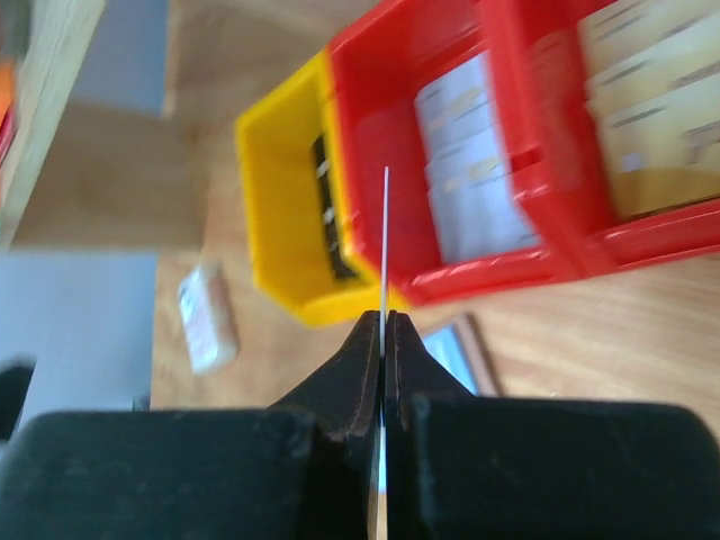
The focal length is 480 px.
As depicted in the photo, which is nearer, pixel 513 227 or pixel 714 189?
pixel 714 189

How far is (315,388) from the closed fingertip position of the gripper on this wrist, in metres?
0.063

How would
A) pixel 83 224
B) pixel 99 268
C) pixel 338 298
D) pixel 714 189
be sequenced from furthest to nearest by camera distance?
pixel 99 268, pixel 83 224, pixel 338 298, pixel 714 189

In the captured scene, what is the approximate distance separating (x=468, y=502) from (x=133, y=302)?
2.732 ft

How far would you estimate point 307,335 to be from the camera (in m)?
0.466

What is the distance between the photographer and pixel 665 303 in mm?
242

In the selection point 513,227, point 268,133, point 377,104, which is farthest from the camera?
point 268,133

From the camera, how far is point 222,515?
30 millimetres

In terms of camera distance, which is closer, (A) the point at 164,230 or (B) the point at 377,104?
(B) the point at 377,104

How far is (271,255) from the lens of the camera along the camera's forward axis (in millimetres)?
392

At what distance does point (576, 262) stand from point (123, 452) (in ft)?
0.774

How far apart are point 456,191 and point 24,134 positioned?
12.41 inches

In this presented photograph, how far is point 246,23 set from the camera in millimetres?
541

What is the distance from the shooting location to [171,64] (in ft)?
2.260

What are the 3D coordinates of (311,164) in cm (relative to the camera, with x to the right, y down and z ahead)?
(-4.3, -9.4, 43.3)

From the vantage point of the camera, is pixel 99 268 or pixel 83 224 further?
pixel 99 268

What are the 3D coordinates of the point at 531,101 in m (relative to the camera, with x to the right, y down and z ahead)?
(0.077, -0.076, 0.212)

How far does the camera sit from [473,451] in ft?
0.104

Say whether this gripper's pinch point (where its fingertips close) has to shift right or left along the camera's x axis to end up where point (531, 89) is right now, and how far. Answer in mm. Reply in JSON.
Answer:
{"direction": "right", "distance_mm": 76}

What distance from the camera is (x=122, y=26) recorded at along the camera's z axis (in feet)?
2.259

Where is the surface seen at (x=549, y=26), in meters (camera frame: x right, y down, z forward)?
(0.097, -0.125, 0.240)

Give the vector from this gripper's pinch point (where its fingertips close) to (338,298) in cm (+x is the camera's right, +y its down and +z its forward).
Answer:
(-1.7, 0.4, 21.4)

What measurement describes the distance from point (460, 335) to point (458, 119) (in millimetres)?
149

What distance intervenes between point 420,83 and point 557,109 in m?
0.141

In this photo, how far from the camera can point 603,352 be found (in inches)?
10.44

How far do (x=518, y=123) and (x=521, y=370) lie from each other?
160 millimetres

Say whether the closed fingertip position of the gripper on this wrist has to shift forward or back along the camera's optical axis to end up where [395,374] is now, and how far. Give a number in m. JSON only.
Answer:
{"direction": "back", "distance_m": 0.056}
